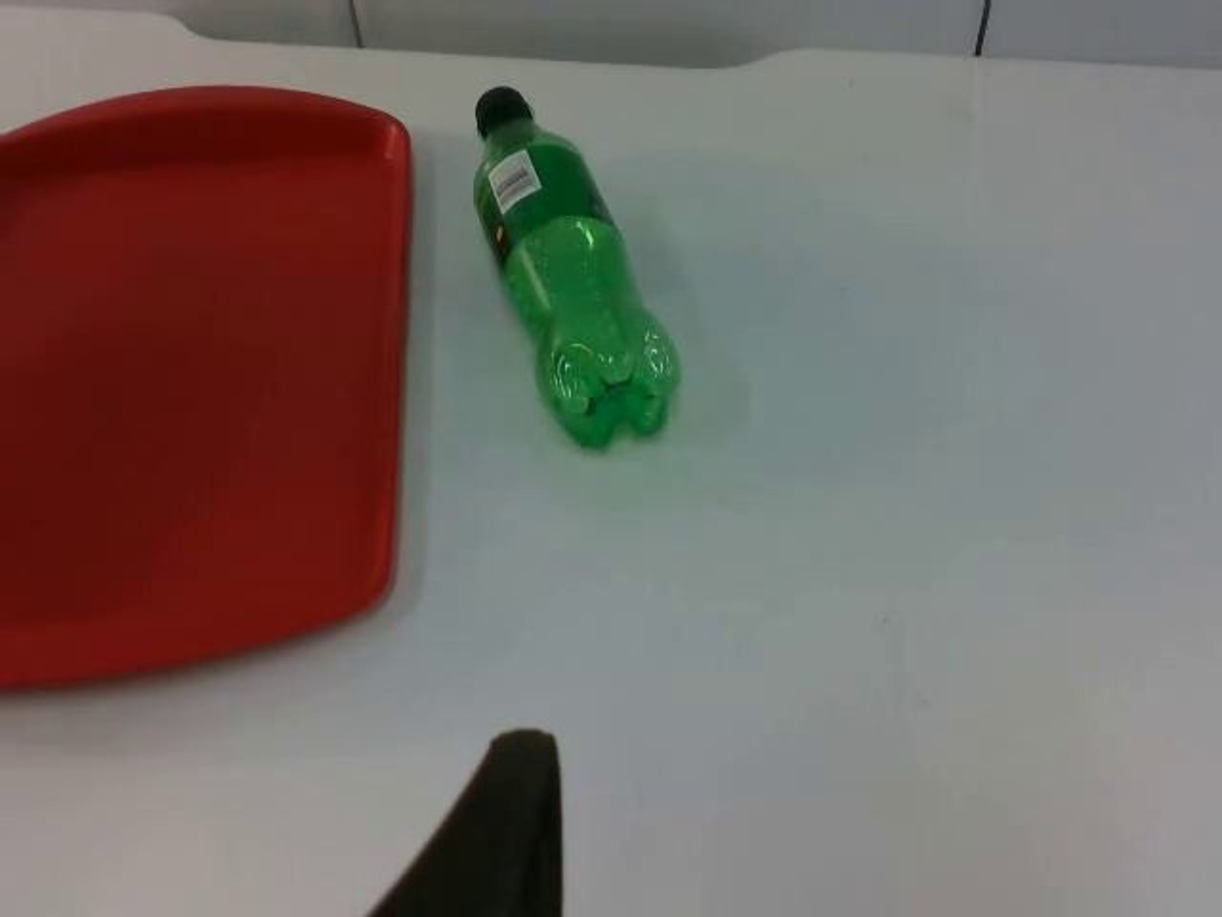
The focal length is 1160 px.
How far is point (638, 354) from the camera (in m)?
0.492
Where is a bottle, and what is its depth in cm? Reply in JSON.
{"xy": [608, 362], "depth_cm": 48.5}
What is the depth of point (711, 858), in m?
0.395
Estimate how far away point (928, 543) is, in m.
0.476
